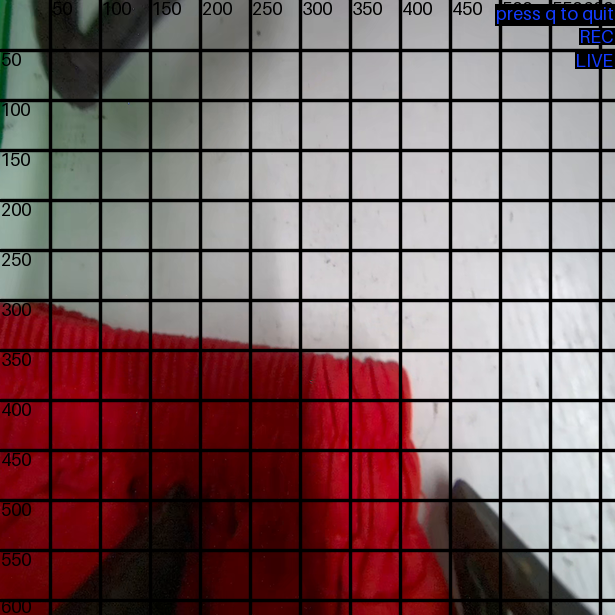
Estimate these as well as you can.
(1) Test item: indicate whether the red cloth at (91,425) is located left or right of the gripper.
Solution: Left.
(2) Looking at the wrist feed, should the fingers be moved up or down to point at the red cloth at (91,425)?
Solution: Up.
